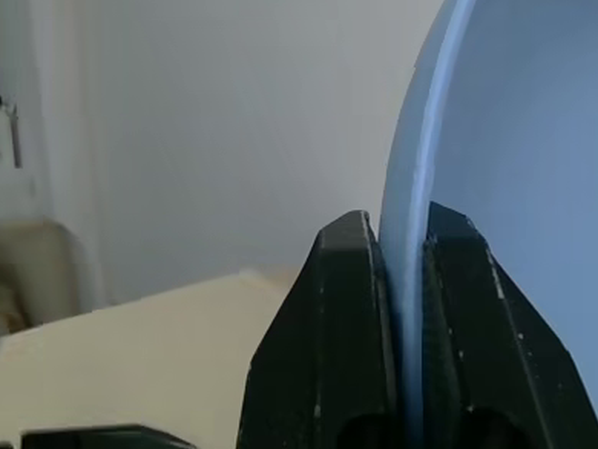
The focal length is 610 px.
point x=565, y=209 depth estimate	14 centimetres.
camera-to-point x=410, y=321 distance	7 centimetres.
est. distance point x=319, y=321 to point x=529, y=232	8 centimetres.
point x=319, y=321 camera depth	7 centimetres.
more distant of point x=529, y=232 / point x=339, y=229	Point x=529, y=232.
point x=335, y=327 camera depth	7 centimetres.
